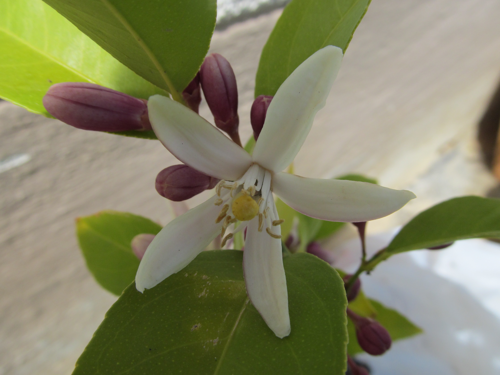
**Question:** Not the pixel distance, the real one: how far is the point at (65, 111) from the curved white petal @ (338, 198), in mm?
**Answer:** ~44 millimeters

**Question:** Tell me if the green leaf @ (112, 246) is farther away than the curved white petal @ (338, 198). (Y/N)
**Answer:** Y

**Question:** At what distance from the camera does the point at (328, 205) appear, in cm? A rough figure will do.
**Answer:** ~7 centimeters

